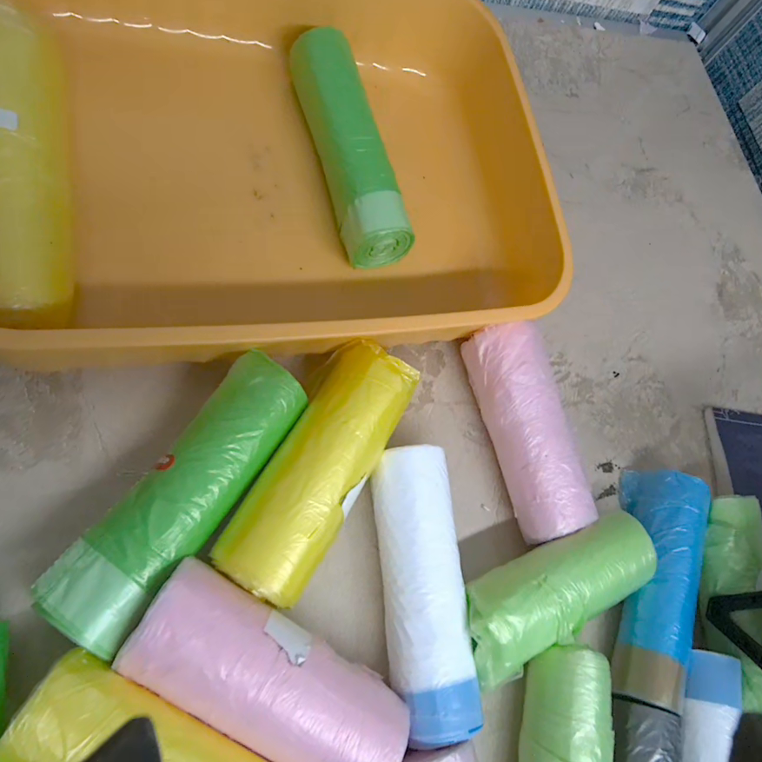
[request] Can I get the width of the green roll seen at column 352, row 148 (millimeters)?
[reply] About 42 mm.
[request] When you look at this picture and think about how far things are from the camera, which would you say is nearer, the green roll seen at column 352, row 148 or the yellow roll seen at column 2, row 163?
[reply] The yellow roll.
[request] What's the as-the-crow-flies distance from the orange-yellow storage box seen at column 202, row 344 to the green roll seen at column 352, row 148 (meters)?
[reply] About 0.165 m.
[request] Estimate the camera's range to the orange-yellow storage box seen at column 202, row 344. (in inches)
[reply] About 10.4 in.
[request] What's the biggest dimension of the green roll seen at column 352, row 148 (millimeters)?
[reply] About 151 mm.
